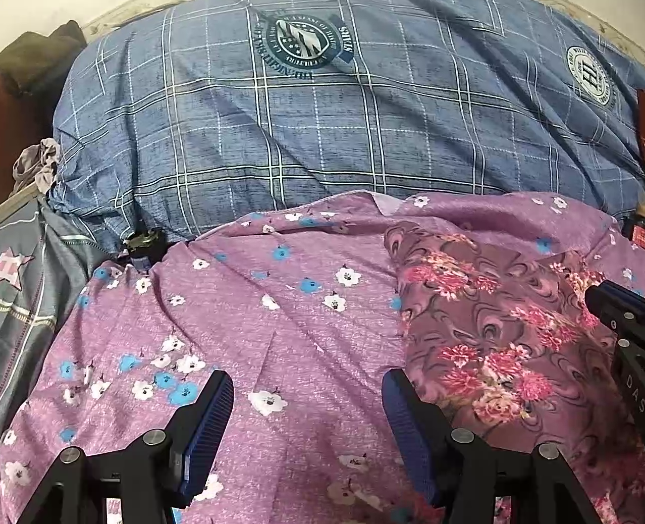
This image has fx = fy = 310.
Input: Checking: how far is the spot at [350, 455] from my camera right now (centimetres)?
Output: about 17.3 centimetres
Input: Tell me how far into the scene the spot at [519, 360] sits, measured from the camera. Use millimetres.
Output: about 175 millimetres
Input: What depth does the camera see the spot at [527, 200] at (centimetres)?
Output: about 33.9 centimetres
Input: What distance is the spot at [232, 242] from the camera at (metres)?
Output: about 0.418 metres
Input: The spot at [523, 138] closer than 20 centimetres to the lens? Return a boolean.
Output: false
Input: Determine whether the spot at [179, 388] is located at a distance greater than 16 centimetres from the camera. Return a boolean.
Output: true
